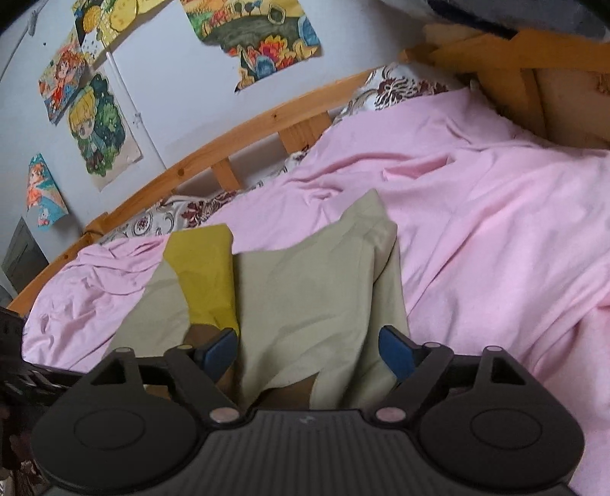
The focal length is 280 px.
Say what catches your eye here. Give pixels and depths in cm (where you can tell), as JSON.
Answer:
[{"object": "garment", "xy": [305, 286]}, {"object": "yellow panel", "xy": [206, 279], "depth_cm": 22.7}]

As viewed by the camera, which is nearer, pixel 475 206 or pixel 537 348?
pixel 537 348

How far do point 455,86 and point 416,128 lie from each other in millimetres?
120

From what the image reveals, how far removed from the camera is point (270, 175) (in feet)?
1.915

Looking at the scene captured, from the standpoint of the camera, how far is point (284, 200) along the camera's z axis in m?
0.408

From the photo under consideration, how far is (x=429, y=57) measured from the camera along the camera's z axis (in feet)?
1.304

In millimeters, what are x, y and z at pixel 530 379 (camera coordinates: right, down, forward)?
(72, 37, 64)

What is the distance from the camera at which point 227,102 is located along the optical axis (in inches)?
23.10

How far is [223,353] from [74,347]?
1.690 ft

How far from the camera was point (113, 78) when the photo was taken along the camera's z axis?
21.11 inches

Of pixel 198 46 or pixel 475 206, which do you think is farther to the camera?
pixel 198 46

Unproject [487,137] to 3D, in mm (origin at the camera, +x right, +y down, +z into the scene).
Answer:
(183, -131, 225)

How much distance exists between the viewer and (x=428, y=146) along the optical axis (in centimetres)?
27.0

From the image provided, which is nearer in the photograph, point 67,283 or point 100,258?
point 67,283

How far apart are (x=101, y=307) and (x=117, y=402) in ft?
1.889

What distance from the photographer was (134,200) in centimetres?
68.1

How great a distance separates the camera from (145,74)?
539mm

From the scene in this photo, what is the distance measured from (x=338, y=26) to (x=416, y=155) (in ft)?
1.501
